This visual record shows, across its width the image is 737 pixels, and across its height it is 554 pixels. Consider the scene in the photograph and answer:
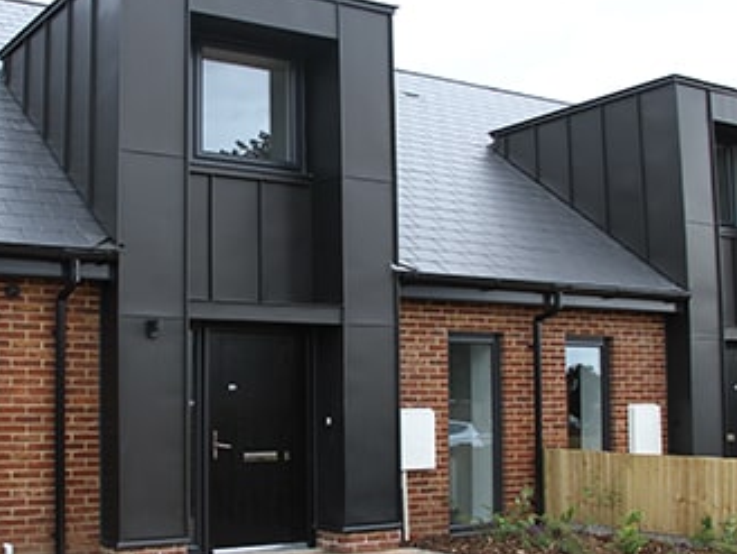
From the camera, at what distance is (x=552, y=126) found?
53.7ft

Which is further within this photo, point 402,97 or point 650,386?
point 402,97

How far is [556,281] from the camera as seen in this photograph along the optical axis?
42.5ft

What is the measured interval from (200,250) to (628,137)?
6781 mm

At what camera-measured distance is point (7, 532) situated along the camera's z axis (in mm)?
9308

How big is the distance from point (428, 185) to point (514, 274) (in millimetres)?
2271

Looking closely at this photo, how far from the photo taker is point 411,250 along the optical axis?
12.4 m

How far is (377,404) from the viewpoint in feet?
36.4

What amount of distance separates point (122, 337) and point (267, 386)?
1827mm

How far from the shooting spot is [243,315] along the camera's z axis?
1048cm

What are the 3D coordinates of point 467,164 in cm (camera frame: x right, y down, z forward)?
(130, -148, 1595)

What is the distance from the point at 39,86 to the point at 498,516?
6.21 meters

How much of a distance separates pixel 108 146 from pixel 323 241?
229cm

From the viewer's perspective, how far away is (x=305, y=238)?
11.4 metres

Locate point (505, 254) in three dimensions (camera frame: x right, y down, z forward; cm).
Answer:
(150, -25, 1334)

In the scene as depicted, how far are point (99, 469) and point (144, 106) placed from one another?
10.0 ft

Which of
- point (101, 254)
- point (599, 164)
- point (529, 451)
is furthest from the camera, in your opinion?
point (599, 164)

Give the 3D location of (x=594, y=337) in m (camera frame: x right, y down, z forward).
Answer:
(2.55, 0.68, 13.71)

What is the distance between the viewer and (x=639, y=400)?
13.9 meters

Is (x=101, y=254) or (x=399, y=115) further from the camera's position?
(x=399, y=115)

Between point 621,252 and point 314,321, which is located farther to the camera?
point 621,252

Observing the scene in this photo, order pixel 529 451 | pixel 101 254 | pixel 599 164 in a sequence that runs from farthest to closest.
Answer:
pixel 599 164, pixel 529 451, pixel 101 254

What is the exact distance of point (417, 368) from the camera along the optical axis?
39.4ft
